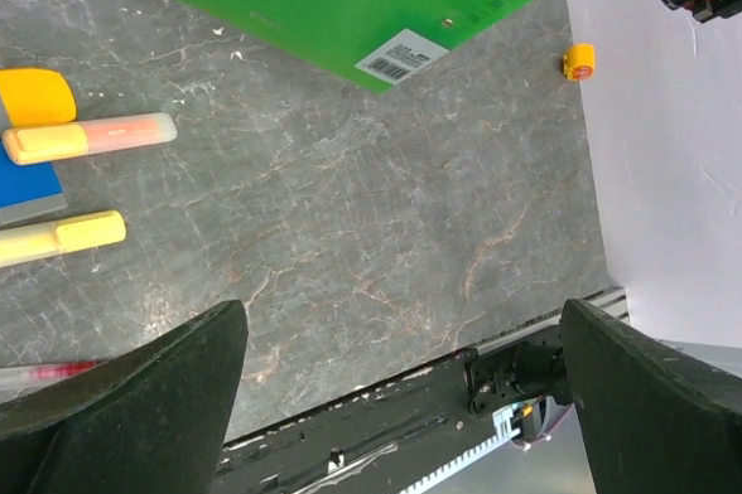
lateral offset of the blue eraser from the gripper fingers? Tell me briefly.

My estimate is 9.9 inches left.

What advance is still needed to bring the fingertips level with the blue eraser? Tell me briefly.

Around 6.9 inches to go.

